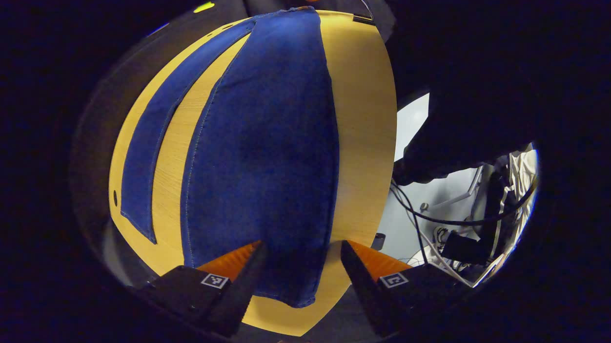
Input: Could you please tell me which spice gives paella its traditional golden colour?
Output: Saffron
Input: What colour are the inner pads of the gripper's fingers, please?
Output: The inner pads of the gripper's fingers are orange.
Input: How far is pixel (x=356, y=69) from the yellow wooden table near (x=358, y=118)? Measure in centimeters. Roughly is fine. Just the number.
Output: 9
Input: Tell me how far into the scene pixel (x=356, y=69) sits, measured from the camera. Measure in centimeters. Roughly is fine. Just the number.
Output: 16
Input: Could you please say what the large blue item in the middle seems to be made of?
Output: It seems to be made of fabric, possibly denim.
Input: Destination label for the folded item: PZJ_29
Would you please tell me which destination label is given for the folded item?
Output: The destination label for the folded item is PZJ_29.
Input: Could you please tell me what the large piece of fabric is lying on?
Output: A pale wooden surface
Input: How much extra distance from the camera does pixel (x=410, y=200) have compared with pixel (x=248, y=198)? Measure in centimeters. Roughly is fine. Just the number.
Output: 54
